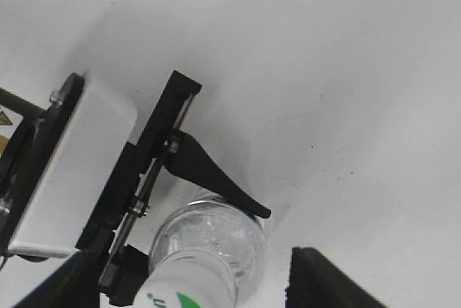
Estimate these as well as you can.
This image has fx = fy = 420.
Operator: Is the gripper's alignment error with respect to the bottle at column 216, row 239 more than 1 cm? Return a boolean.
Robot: True
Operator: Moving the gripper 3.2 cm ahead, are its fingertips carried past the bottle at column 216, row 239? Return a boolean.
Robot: False
